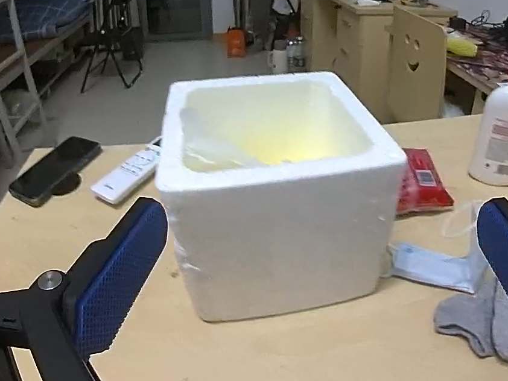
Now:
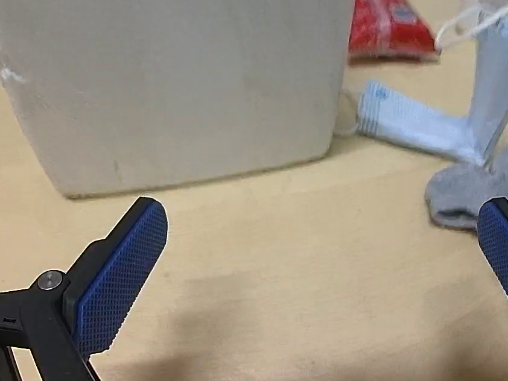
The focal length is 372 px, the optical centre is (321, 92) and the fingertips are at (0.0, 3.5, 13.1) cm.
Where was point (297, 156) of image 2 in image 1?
[356, 293]
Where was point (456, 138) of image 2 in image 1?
[457, 276]
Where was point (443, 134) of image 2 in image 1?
[449, 273]
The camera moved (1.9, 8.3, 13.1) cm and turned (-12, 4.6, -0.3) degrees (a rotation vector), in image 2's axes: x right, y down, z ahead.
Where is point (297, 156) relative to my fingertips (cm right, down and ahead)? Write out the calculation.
Same point in image 1: (356, 293)
Lens distortion: too large to triangulate
Estimated depth ≈ 21.1 cm
Right of the camera = (x - centre x) · depth / focal length = (297 - 321) · 21.1 / 372 = -1.4 cm
Down from the camera = (y - centre y) · depth / focal length = (156 - 92) · 21.1 / 372 = 3.6 cm
Offset = (right, down, depth) - fingertips = (-1.4, 3.6, 21.1) - (0.0, 3.5, 13.1) = (-1.4, 0.1, 8.0) cm
Between the fingers? no
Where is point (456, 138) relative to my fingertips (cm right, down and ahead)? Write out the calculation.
Same point in image 1: (457, 276)
Lens distortion: too large to triangulate
Estimated depth ≈ 23.3 cm
Right of the camera ≈ 8.9 cm
Down from the camera ≈ 3.1 cm
Offset = (right, down, depth) - fingertips = (8.9, 3.1, 23.3) - (0.0, 3.5, 13.1) = (8.9, -0.4, 10.2) cm
Between the fingers? no
